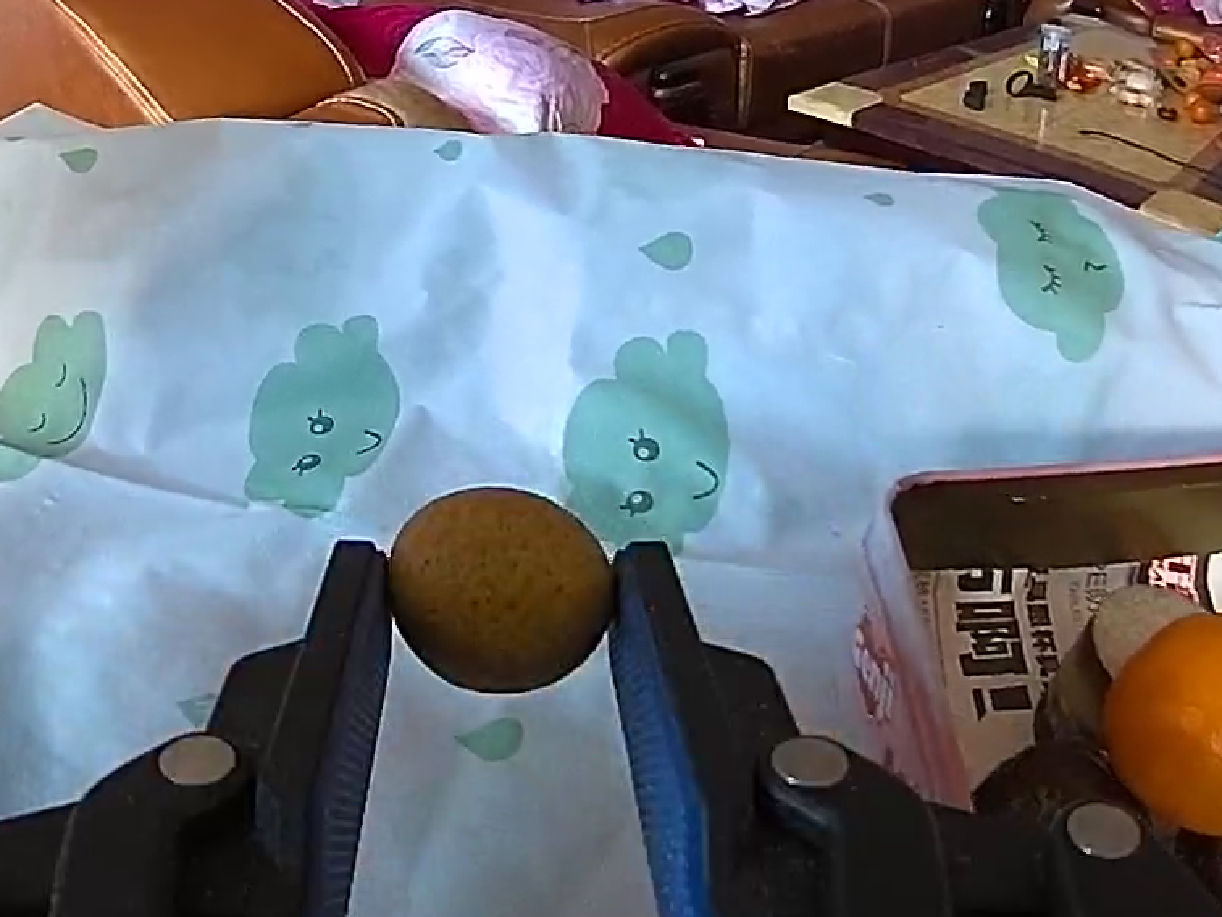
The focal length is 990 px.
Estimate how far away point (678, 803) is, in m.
0.075
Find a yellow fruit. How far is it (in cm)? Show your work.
Position in the image: (501, 611)
Edge pixels: (389, 590), (612, 590)
Size in the image = 612 - 389 = 223 px
Real size ≈ 2.6 cm
Distance from the camera = focal length × real size / size in the image = 990 × 2.6 / 223 = 11.5 cm
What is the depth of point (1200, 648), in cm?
12.2
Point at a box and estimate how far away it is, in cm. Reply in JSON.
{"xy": [1208, 498], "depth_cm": 18.2}
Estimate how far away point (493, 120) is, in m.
1.268
